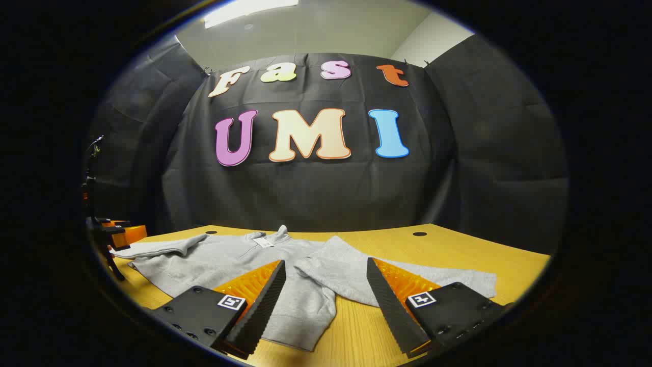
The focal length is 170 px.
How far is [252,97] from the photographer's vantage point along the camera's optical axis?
73.8 centimetres

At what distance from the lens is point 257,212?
0.719 metres

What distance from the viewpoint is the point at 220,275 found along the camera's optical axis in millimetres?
223

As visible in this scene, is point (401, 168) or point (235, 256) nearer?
point (235, 256)

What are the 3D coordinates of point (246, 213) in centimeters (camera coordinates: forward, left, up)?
(71.9, 39.0, -14.2)

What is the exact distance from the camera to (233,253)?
34.8 cm

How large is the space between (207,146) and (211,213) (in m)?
0.429

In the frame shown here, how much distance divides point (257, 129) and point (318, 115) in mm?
317

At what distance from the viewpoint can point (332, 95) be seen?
0.756m

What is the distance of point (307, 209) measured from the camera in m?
0.711

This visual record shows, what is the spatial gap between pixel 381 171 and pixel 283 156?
45.3 cm

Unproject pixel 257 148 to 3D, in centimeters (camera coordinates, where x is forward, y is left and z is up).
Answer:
(72.1, 33.4, 21.6)

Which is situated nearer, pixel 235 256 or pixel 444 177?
pixel 235 256

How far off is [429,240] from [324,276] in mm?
401

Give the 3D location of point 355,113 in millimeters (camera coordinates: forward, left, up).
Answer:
(746, -145, 427)

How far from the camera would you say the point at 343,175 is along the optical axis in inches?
28.12

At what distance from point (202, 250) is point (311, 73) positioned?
112.4cm

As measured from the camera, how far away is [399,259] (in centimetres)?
34.8

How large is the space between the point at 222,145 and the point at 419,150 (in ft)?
3.392

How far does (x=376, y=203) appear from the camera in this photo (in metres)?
0.708
